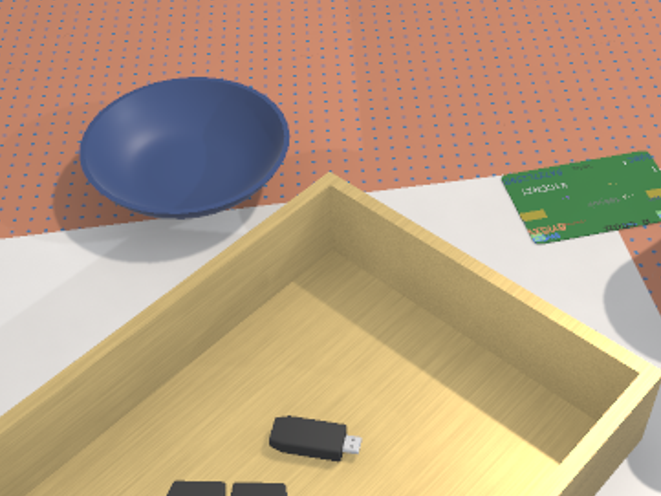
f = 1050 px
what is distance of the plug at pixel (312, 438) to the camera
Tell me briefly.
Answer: Close to 17.5 inches.
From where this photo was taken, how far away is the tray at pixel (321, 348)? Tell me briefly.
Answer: Maybe 19.2 inches.
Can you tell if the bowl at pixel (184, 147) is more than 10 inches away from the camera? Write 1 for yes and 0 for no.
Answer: 1
